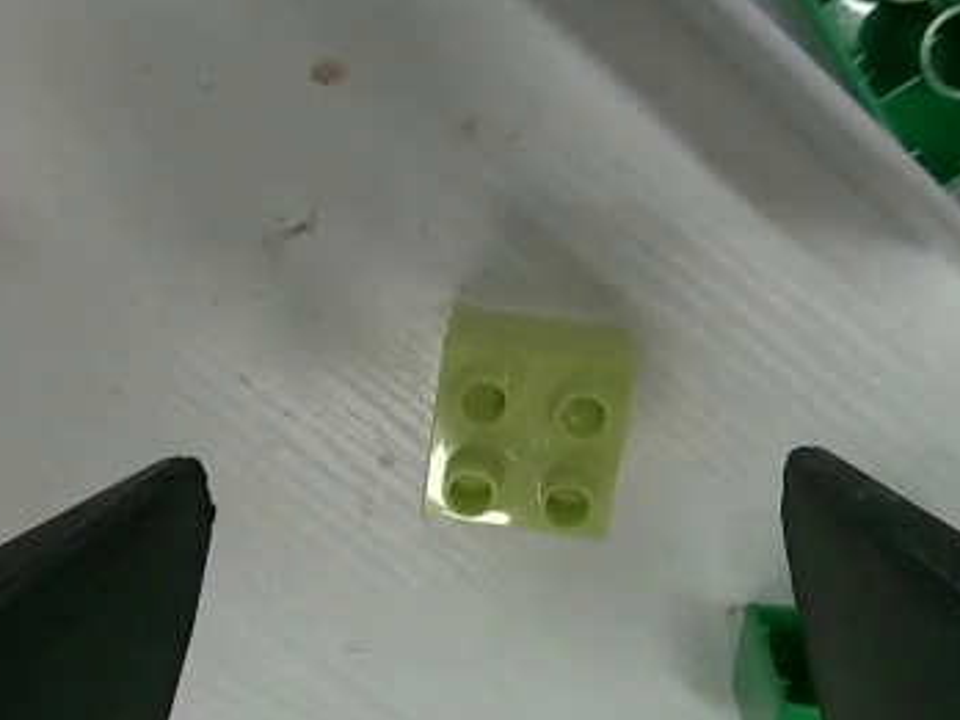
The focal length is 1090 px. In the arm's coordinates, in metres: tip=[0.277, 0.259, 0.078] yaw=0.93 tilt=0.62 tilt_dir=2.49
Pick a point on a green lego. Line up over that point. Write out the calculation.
Green lego: at (536, 390)
Going straight down, the gripper lands at: (499, 414)
Gap right in the image ≈ 0.006 m
Gap up in the image ≈ 0.004 m
Image right, in the arm's axes = (cos(yaw), sin(yaw)) = (cos(0.93), sin(0.93)) = (0.598, 0.802)
Image up, in the arm's axes = (-sin(yaw), cos(yaw)) = (-0.802, 0.598)
Move = gap right · image right + gap up · image up = 0.006 · (0.598, 0.802) + 0.004 · (-0.802, 0.598) = (0.000, 0.007) m
Goal = tip + move = (0.277, 0.259) + (0.000, 0.007) = (0.277, 0.266) m
Length of the move = √(0.000² + 0.007²) = 0.007 m
Lined up before the move (within 0.02 m)? 0.007 < 0.02, so yes
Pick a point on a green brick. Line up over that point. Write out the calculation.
Green brick: at (776, 688)
Going straight down, the gripper lands at: (499, 414)
Gap right in the image ≈ 0.046 m
Gap up in the image ≈ -0.050 m
Image right, in the arm's axes = (cos(yaw), sin(yaw)) = (cos(0.93), sin(0.93)) = (0.598, 0.802)
Image up, in the arm's axes = (-sin(yaw), cos(yaw)) = (-0.802, 0.598)
Move = gap right · image right + gap up · image up = 0.046 · (0.598, 0.802) + (-0.050) · (-0.802, 0.598) = (0.068, 0.007) m
Goal = tip + move = (0.277, 0.259) + (0.068, 0.007) = (0.345, 0.266) m
Length of the move = √(0.068² + 0.007²) = 0.068 m
Lined up before the move (within 0.02 m)? 0.068 ≥ 0.02, so no
